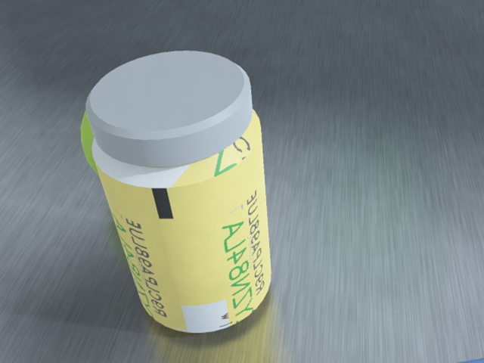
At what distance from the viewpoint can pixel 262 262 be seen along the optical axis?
0.228m

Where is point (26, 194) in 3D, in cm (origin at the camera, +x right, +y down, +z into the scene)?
(-13.1, 0.8, 32.2)

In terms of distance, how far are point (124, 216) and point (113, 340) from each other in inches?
2.92

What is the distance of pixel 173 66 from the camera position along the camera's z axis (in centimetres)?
19.9

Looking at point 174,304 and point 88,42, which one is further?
point 88,42

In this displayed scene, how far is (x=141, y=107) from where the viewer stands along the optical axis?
0.178 m

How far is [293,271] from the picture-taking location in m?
0.260

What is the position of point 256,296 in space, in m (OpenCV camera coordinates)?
(0.007, 0.051, 0.233)

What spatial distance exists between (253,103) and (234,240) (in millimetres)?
196

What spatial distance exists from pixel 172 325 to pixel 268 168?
0.125m

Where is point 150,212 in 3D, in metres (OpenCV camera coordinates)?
(-0.032, 0.011, 0.185)

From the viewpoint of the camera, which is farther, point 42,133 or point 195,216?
point 42,133

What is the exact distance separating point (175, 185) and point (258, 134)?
3.9 centimetres

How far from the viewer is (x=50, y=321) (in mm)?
248

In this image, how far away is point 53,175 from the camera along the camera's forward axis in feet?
1.097

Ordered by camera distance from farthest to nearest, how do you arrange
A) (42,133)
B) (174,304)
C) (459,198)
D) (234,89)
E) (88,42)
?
(88,42), (42,133), (459,198), (174,304), (234,89)

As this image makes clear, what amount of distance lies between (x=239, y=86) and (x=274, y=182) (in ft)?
0.439

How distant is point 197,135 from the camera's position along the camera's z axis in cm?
16.9

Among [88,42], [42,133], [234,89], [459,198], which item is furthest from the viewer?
[88,42]

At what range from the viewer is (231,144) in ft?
0.590

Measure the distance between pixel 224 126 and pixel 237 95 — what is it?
0.043 ft

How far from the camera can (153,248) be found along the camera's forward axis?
0.198 m
